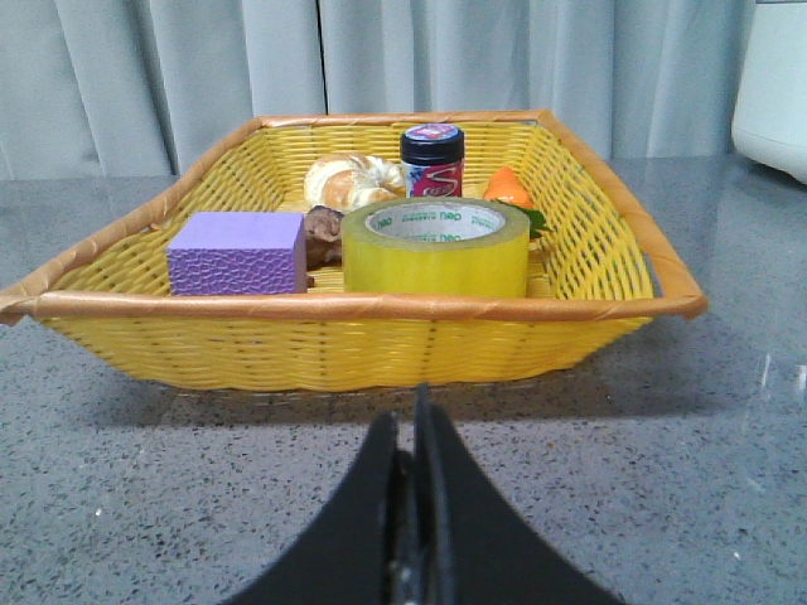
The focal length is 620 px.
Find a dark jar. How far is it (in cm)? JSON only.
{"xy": [434, 161], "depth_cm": 44.9}
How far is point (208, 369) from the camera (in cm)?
28.8
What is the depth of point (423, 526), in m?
0.094
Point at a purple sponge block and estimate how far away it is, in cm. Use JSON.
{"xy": [237, 252], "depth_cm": 29.9}
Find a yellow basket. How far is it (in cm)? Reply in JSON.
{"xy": [377, 342], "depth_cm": 26.4}
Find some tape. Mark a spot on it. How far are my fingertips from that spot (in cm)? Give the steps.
Where the fingertips would meet: pixel (415, 458), depth ≈ 11.7 cm
Tape: pixel (436, 245), depth ≈ 32.0 cm
Ahead = object depth - fingertip depth = 32.0 - 11.7 = 20.3 cm
Right of the fingertips ≈ 1.6 cm
Down from the fingertips ≈ -5.4 cm
Distance = √(ahead² + right² + down²) = √(20.3² + 1.6² + (-5.4)²) = 21.1 cm
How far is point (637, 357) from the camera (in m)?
0.321
